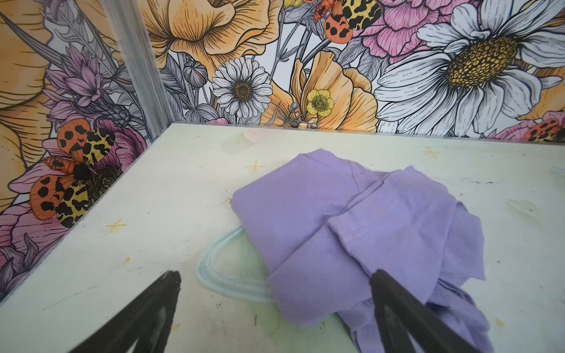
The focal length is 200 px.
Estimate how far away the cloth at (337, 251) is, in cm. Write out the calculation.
Actual size ≈ 19.3 cm
Edges: (257, 251), (482, 251)
Size in the image = 482 − 257 = 225 px
Distance from the camera = focal length × actual size / size in the image = 200 × 19.3 / 225 = 17.2 cm
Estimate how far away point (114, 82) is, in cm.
34.9
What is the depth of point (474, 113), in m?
0.417
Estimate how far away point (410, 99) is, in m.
0.409
